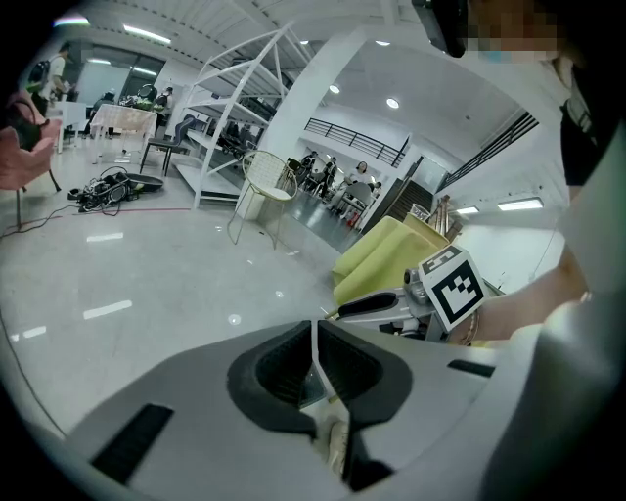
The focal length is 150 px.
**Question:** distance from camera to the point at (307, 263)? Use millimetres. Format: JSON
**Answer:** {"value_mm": 1387}

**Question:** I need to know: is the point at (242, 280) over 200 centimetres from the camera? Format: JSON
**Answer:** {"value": false}

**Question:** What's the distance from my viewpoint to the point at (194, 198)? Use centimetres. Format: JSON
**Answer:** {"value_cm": 128.5}

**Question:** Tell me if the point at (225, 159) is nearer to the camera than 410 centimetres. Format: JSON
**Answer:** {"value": true}

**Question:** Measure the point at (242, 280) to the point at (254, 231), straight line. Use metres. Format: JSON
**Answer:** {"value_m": 0.693}

